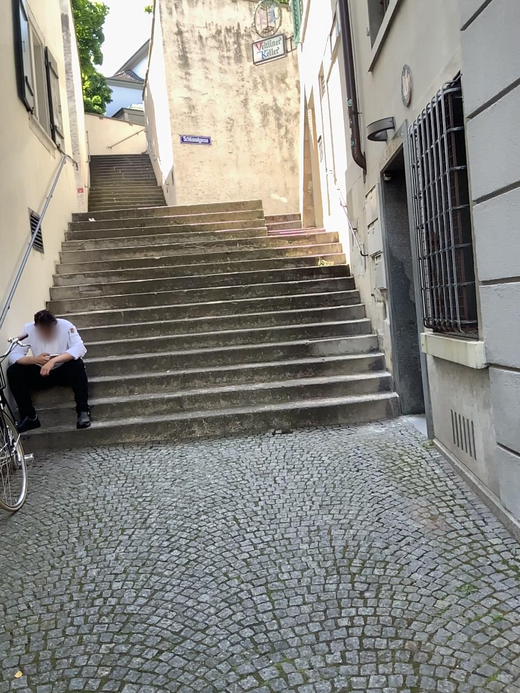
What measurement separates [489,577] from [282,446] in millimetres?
2357

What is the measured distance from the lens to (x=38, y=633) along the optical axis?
2.60 m

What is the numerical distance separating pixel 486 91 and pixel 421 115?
0.97 meters

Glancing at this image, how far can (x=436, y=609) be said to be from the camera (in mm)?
2518

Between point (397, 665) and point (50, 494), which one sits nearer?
point (397, 665)

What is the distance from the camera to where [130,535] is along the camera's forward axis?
11.4ft

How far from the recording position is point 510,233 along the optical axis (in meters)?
2.77

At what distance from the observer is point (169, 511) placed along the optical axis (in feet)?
12.4

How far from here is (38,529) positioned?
144 inches

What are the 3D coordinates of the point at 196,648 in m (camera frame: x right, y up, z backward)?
(-0.24, -1.14, -2.43)

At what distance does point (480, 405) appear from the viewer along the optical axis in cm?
335

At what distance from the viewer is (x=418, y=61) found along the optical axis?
12.8 ft

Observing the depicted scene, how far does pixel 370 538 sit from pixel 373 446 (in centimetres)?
153

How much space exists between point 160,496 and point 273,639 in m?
1.73

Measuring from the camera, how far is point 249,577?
9.58 feet

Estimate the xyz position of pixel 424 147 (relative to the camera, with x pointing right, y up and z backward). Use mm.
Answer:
(962, 1164, -3687)

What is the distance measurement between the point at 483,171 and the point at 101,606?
102 inches

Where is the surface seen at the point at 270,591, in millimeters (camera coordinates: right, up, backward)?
(44, -1067, -2777)

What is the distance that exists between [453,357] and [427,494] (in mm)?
798
